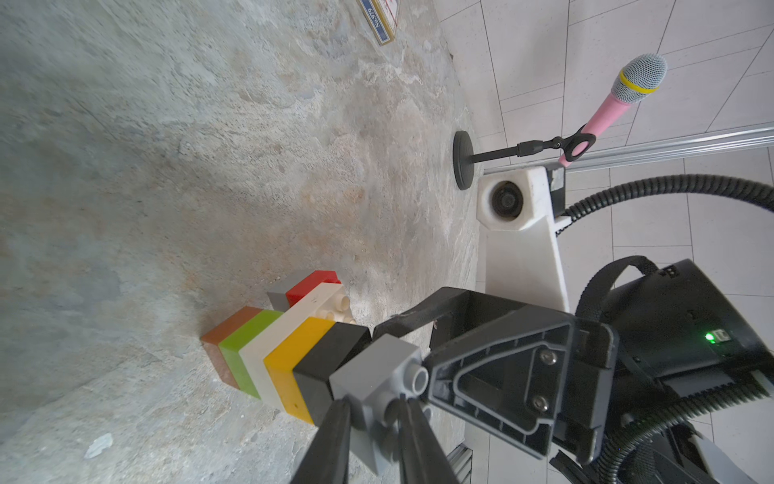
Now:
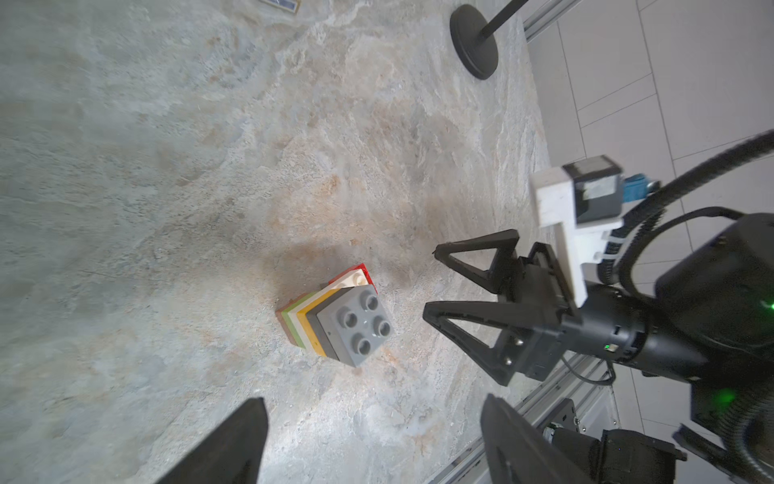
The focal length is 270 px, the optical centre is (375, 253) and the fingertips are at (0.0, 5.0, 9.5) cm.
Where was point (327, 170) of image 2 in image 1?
[359, 180]
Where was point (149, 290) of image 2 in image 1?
[151, 182]
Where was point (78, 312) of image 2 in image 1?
[33, 149]
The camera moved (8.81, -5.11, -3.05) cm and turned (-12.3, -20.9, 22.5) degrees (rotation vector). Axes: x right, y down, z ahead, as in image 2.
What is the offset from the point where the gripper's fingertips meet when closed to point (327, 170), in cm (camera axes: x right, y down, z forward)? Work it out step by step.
Same point in image 1: (359, 180)
Lens distortion: small
With the camera's turn undone = (359, 180) rotated by (12.3, 20.9, -22.5) degrees = (418, 104)
Shift in x = 418 - 327 = 91 px
Pixels from centre = 418 - 375 = 43 px
Depth = (focal length * move right - pixels from centre * move ahead) / shift = (270 * 8.81 - 43 * (-3.05)) / 91 = (2378.7 - (-131.15)) / 91 = 2509.85 / 91 = 27.6 cm
Right of the camera: about -5.0 cm
Down from the camera: about -8.0 cm
Offset = (right, down, depth) - fingertips = (-5.0, -8.0, 27.6) - (0.0, 5.0, 9.5) = (-5.0, -13.0, 18.1) cm
If I closed now, would that point be between the fingertips? no
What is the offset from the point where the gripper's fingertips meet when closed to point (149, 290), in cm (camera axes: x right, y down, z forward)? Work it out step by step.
Same point in image 1: (151, 182)
Lens distortion: small
With the camera's turn undone = (151, 182) rotated by (12.3, 20.9, -22.5) degrees = (258, 200)
Shift in x = 258 - 149 = 109 px
Pixels from centre = 258 - 375 = -117 px
Depth = (focal length * move right - pixels from centre * move ahead) / shift = (270 * 8.81 - (-117) * (-3.05)) / 109 = (2378.7 - 356.85) / 109 = 2021.85 / 109 = 18.5 cm
Right of the camera: about -15.5 cm
Down from the camera: about 2.3 cm
Offset = (right, down, depth) - fingertips = (-15.5, 2.3, 18.5) - (0.0, 5.0, 9.5) = (-15.5, -2.7, 9.0) cm
If I closed now, would that point be between the fingertips? no
